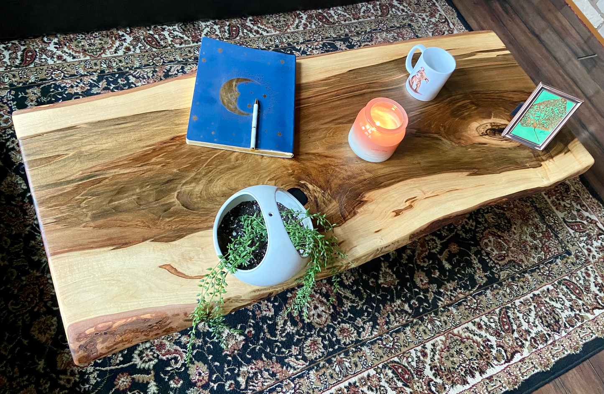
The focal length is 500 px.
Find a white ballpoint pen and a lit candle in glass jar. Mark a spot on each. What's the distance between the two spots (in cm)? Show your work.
White ballpoint pen: pixel (254, 125), depth ≈ 88.2 cm
Lit candle in glass jar: pixel (378, 130), depth ≈ 85.3 cm
Gap in the image plane ≈ 21.6 cm
Depth gap = 88.2 − 85.3 = 2.9 cm
Straight-line distance = √(gap in the image plane² + depth gap²) = √(21.6² + 2.9²) = 21.8 cm
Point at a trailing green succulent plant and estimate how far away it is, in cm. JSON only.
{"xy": [243, 256], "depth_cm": 72.9}
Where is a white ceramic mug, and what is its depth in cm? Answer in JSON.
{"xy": [428, 72], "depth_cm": 94.6}
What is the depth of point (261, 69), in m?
0.952
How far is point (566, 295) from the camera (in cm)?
123.4
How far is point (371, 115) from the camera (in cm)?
89.5
